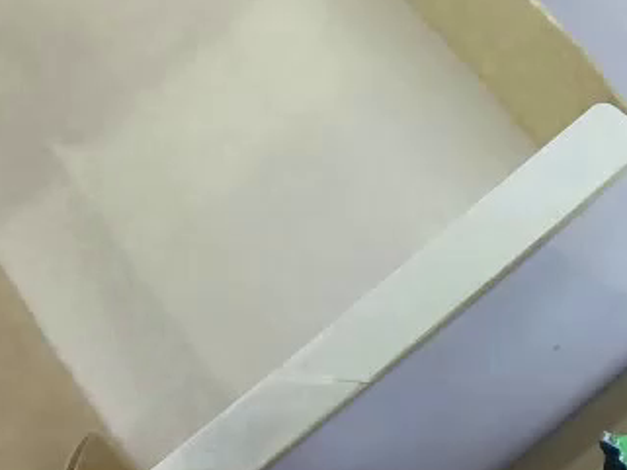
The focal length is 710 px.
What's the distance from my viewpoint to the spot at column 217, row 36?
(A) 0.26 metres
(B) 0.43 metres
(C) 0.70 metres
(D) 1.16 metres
A
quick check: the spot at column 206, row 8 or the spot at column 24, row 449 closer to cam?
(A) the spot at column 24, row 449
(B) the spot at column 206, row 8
A
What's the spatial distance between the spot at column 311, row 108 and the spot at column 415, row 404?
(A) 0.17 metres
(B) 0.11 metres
B
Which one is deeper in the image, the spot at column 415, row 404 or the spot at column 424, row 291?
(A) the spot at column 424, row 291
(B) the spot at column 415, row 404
B
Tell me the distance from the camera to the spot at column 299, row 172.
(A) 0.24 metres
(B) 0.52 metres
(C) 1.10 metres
A
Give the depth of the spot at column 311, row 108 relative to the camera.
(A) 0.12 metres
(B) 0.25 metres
B
